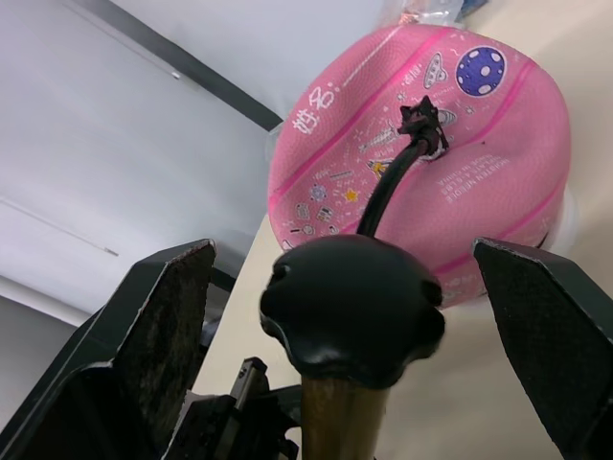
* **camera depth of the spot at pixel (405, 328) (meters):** 0.08
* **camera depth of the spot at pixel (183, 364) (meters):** 0.08
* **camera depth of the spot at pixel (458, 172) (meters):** 0.17
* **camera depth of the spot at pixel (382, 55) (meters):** 0.20
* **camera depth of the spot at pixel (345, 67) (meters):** 0.20
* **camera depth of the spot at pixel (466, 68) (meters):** 0.18
